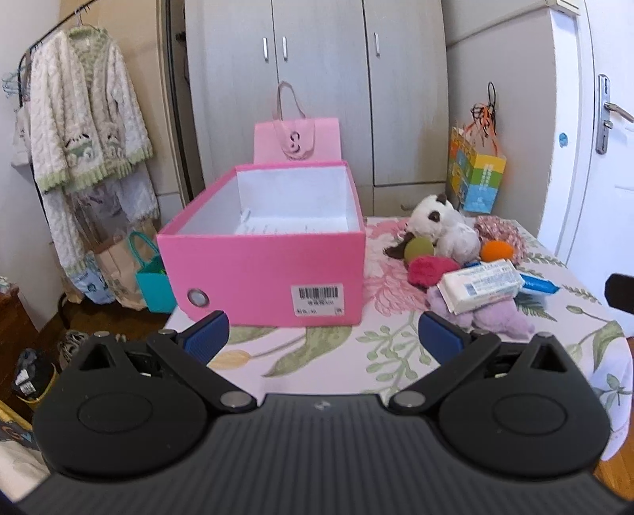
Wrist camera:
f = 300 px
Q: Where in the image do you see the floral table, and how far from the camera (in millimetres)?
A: [357, 357], 262 mm
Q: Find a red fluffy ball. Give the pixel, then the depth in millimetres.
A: [426, 269], 331 mm
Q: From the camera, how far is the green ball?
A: 376 mm
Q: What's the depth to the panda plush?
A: 410 mm
